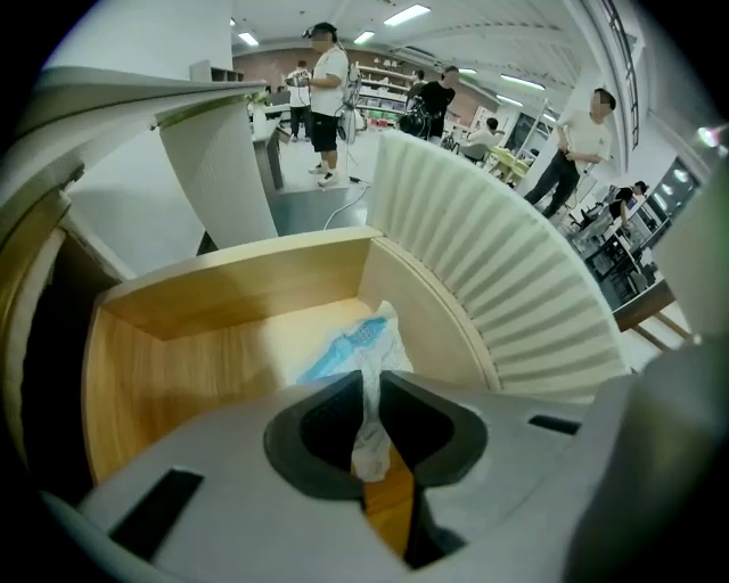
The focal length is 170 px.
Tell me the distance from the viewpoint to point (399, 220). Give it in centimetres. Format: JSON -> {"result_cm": 11.4}
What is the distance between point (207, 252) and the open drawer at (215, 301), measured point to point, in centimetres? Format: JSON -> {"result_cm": 104.8}
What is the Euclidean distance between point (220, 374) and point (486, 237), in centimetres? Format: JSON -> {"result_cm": 25.2}
